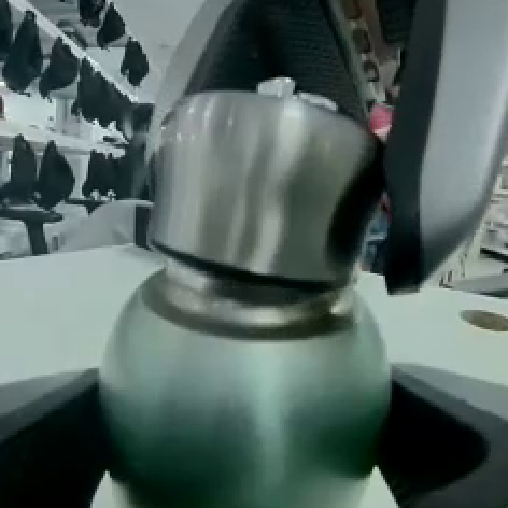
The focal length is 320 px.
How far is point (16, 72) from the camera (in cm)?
87.5
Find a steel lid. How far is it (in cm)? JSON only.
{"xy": [255, 179], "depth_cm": 5.8}
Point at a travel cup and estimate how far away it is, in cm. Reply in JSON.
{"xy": [240, 444], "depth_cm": 6.3}
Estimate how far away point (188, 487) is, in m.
0.06
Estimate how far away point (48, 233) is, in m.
1.07
